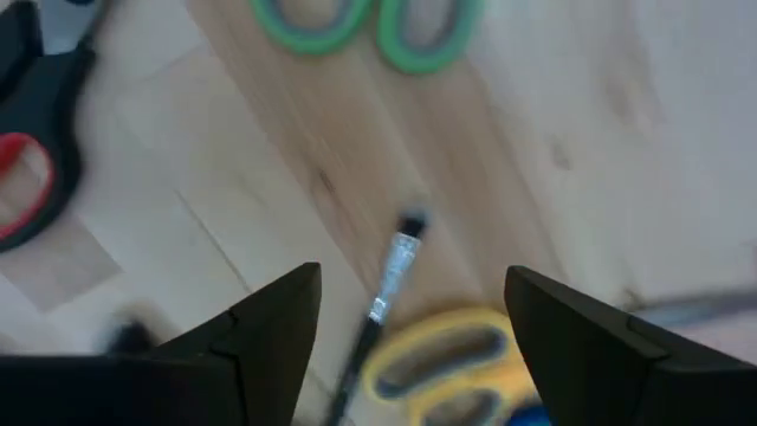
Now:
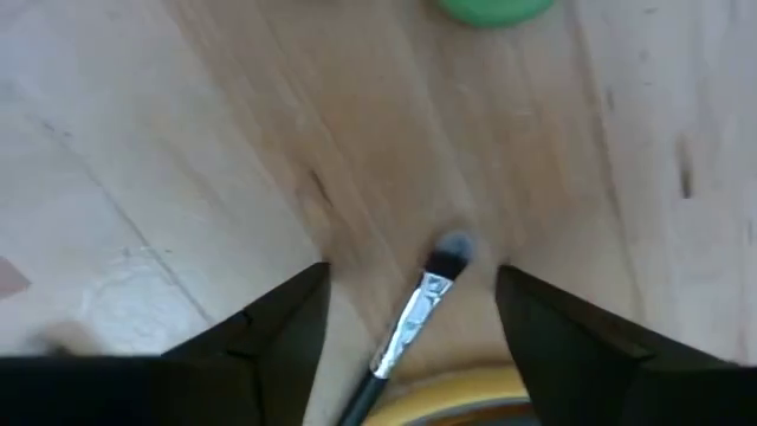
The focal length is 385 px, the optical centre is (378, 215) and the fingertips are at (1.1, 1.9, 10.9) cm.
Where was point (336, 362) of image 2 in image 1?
[341, 317]
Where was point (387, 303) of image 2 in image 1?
[376, 263]
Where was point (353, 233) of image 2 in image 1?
[350, 215]
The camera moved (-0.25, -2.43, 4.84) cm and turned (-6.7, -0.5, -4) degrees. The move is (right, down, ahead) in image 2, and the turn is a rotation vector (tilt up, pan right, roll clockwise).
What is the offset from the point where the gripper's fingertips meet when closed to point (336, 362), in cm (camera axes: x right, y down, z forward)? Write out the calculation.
Same point in image 1: (341, 317)
Lens distortion: small
Corrected for the turn = (341, 317) rotated by (6.7, 0.5, 4) degrees = (340, 267)
Shift in y = 267 − 362 = -95 px
Pixels from centre = 267 − 215 = 52 px
Depth = (focal length × move down − pixels from centre × move ahead) / shift = (385 × (-2.43) − 52 × 4.84) / (-95) = (-935.55 − 251.68) / (-95) = -1187.23 / (-95) = 12.5 cm
Right of the camera = (x − centre x) × depth / focal length = (336 − 378) × 12.5 / 385 = -1.4 cm
Down from the camera = (y − centre y) × depth / focal length = (362 − 215) × 12.5 / 385 = 4.8 cm
From the fingertips = (right, down, depth) − fingertips = (-1.4, 4.8, 12.5) − (1.1, 1.9, 10.9) = (-2.5, 2.9, 1.6) cm
Is that point where the fingertips would close? no
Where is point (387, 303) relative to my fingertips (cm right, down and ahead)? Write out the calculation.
Same point in image 1: (376, 263)
Lens distortion: small
Corrected for the turn = (376, 263) rotated by (6.7, 0.5, 4) degrees = (378, 218)
Shift in y = 218 − 303 = -85 px
Pixels from centre = 218 − 215 = 3 px
Depth = (focal length × move down − pixels from centre × move ahead) / shift = (385 × (-2.43) − 3 × 4.84) / (-85) = (-935.55 − 14.52) / (-85) = -950.07 / (-85) = 11.2 cm
Right of the camera = (x − centre x) × depth / focal length = (387 − 378) × 11.2 / 385 = 0.3 cm
Down from the camera = (y − centre y) × depth / focal length = (303 − 215) × 11.2 / 385 = 2.6 cm
From the fingertips = (right, down, depth) − fingertips = (0.3, 2.6, 11.2) − (1.1, 1.9, 10.9) = (-0.8, 0.7, 0.3) cm
Is that point where the fingertips would close? yes
